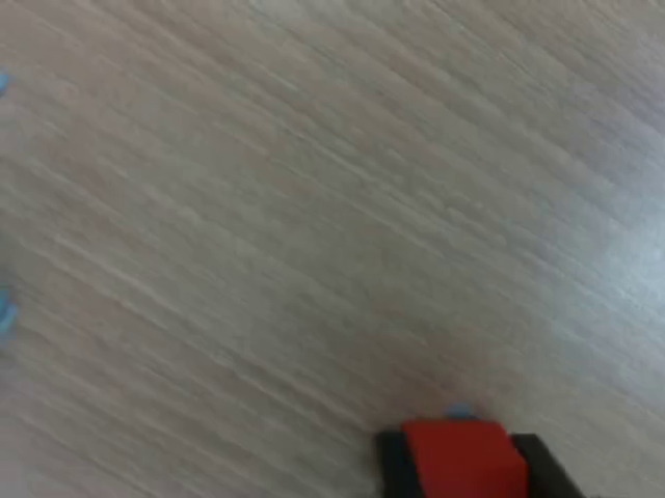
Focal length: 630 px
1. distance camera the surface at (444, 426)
It's roughly 16.2 centimetres from the lens.
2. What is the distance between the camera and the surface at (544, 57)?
Maybe 15.4 centimetres.
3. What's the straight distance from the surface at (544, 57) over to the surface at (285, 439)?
Somewhere around 11.5 centimetres.
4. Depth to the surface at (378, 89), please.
Somewhere near 15.2 centimetres.
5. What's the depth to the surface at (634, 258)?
About 16.4 centimetres from the camera.
